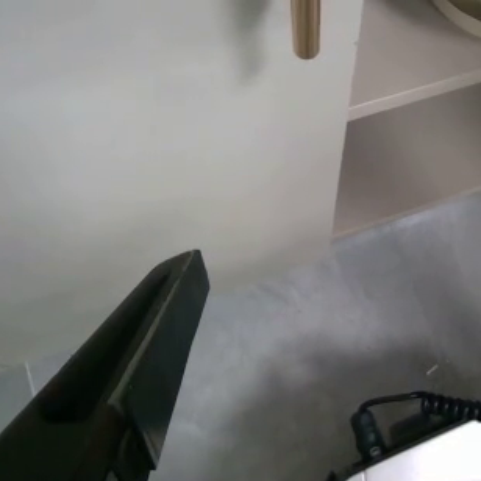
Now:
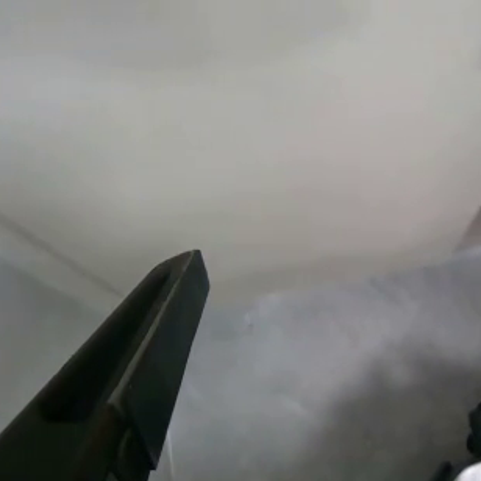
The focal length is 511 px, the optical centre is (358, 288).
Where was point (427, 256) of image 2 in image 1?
[301, 255]
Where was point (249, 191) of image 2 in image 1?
[35, 242]
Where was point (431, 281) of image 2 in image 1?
[320, 274]
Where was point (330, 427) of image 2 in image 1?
[231, 441]
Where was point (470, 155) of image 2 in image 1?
[292, 166]
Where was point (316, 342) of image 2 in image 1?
[205, 355]
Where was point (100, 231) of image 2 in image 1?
out of view
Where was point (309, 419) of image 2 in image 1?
[208, 436]
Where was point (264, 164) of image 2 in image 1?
[34, 216]
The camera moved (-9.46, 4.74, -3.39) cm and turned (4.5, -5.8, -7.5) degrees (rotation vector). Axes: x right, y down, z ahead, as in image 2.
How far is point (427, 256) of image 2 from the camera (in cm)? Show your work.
In image 1: (301, 255)
Lens distortion: small
Without the rotation = (301, 255) rotated by (-4.5, 5.8, 7.5) degrees = (355, 291)
Shift in x = 355 − 427 = -72 px
Pixels from centre = 355 − 358 = -3 px
Depth = (focal length × move right − pixels from centre × move ahead) / shift = (511 × (-9.46) − (-3) × (-3.39)) / (-72) = (-4834.06 − 10.17) / (-72) = -4844.23 / (-72) = 67.3 cm
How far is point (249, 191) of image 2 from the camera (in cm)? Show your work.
In image 1: (35, 242)
Lens distortion: small
Without the rotation = (35, 242) rotated by (-4.5, 5.8, 7.5) degrees = (111, 248)
Shift in x = 111 − 249 = -138 px
Pixels from centre = 111 − 358 = -247 px
Depth = (focal length × move right − pixels from centre × move ahead) / shift = (511 × (-9.46) − (-247) × (-3.39)) / (-138) = (-4834.06 − 837.33) / (-138) = -5671.39 / (-138) = 41.1 cm
